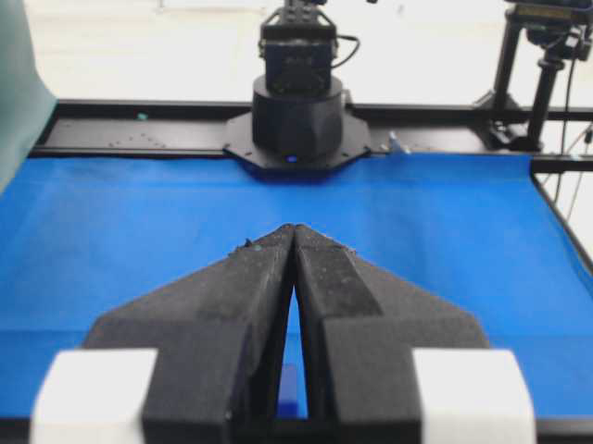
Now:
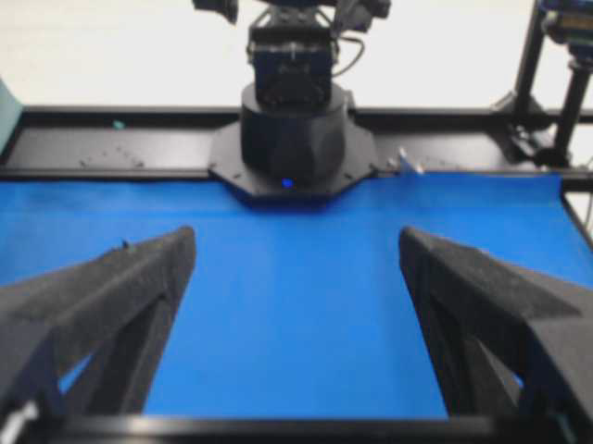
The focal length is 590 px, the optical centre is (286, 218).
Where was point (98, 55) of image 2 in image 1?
[111, 74]
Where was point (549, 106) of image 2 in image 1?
[524, 104]
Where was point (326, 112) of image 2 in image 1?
[326, 97]
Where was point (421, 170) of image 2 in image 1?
[409, 152]
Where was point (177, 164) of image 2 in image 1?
[195, 147]
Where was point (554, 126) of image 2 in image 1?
[529, 121]
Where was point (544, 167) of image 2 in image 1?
[517, 152]
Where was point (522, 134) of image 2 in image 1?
[500, 127]
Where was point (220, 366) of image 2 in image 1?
hidden
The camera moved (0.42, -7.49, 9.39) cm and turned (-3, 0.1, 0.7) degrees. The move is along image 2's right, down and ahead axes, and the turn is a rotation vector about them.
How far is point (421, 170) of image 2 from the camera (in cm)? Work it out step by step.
Match in image 1: (409, 152)
Lens distortion: small
With the camera's turn undone = (409, 152) rotated by (3, -0.1, -0.7) degrees = (408, 119)
Shift in y = 119 − 170 = -51 px
Pixels from centre = 119 − 218 = -99 px
Depth = (focal length × move down − pixels from centre × move ahead) ÷ shift = (590 × (-7.49) − (-99) × 9.39) ÷ (-51) = (-4419.1 − (-929.61)) ÷ (-51) = -3489.49 ÷ (-51) = 68.4 cm
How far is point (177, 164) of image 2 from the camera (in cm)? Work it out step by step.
Match in image 1: (195, 147)
Lens distortion: small
With the camera's turn undone = (195, 147) rotated by (3, -0.1, -0.7) degrees = (192, 117)
Shift in y = 117 − 164 = -47 px
Pixels from centre = 117 − 218 = -101 px
Depth = (focal length × move down − pixels from centre × move ahead) ÷ shift = (590 × (-7.49) − (-101) × 9.39) ÷ (-47) = (-4419.1 − (-948.39)) ÷ (-47) = -3470.71 ÷ (-47) = 73.8 cm
